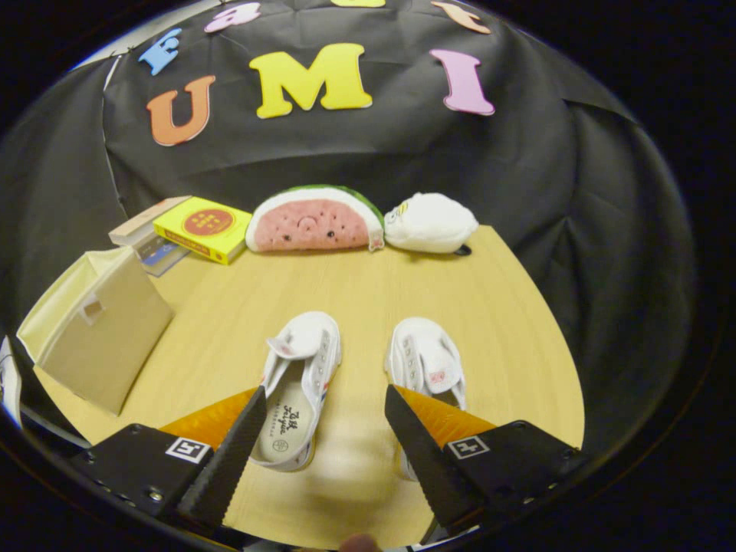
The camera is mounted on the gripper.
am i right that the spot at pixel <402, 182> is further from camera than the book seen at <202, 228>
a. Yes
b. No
a

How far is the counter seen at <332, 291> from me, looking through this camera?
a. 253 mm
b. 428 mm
b

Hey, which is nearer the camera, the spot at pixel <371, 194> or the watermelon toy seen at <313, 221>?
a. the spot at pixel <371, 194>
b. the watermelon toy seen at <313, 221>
b

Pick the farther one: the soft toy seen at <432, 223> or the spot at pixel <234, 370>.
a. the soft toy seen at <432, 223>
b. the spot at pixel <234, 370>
a

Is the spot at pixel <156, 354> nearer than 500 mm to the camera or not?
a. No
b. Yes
b

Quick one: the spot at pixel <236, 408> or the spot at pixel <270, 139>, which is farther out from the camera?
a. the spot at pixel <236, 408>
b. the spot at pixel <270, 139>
b

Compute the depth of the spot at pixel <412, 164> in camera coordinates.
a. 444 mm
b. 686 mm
b

